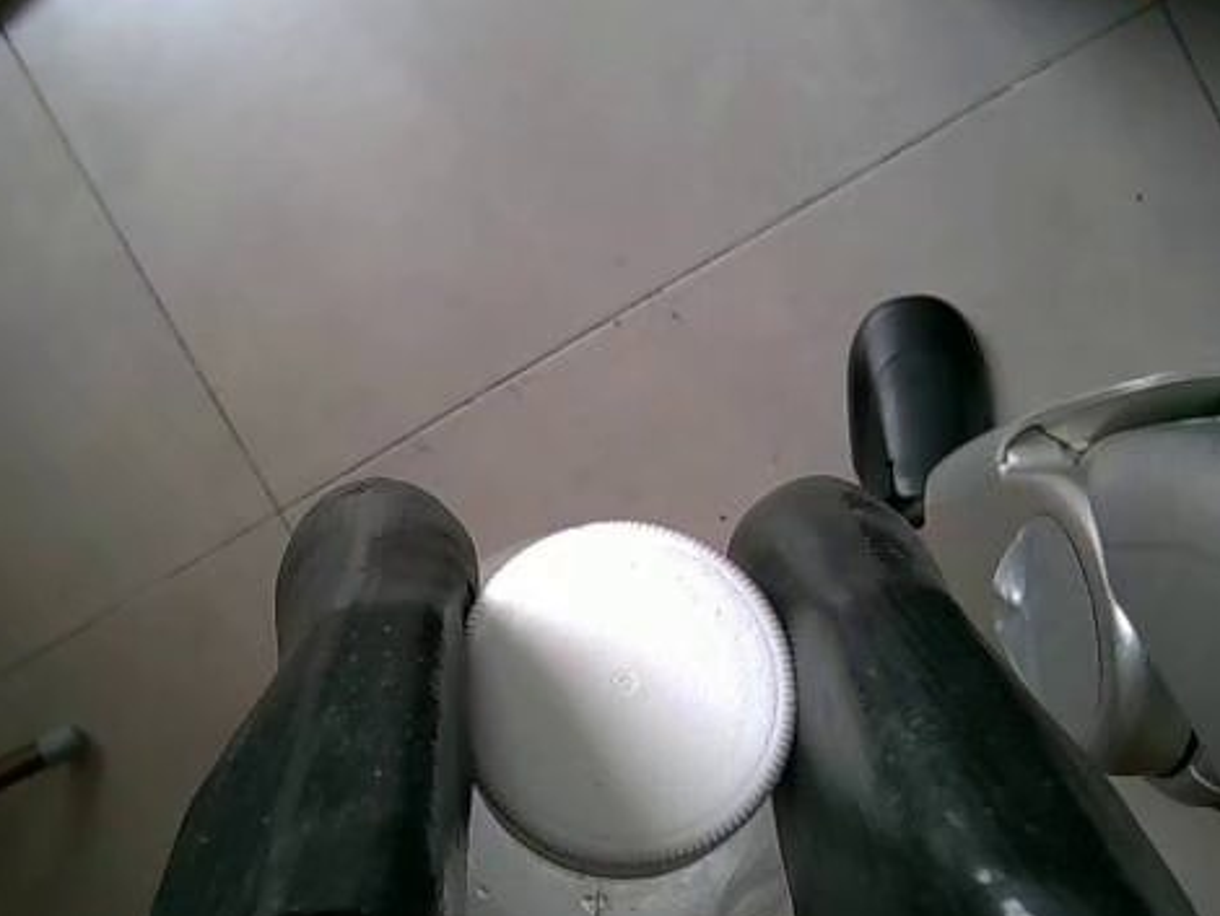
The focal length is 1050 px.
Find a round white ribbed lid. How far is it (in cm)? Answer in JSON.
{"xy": [626, 652], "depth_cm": 8.2}
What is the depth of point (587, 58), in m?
0.611
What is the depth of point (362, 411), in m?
0.686
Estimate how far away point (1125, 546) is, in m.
0.225
